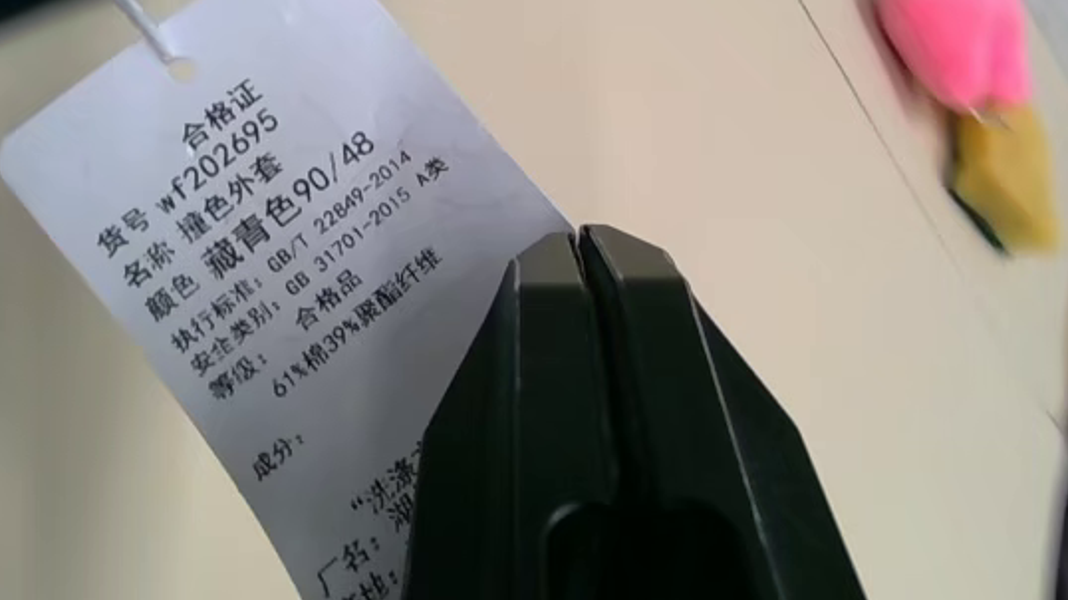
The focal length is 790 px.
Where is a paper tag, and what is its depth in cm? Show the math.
Location: (300, 221)
Opposite edges: (183, 403), (520, 171)
Size in the image = sqrt((520 - 183)^2 + (403 - 171)^2) = 409 px
Real size ≈ 5.1 cm
Distance = focal length * real size / size in the image = 790 * 5.1 / 409 = 9.9 cm
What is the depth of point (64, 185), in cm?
9.9
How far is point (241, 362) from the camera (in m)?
0.096
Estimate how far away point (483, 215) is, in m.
0.102
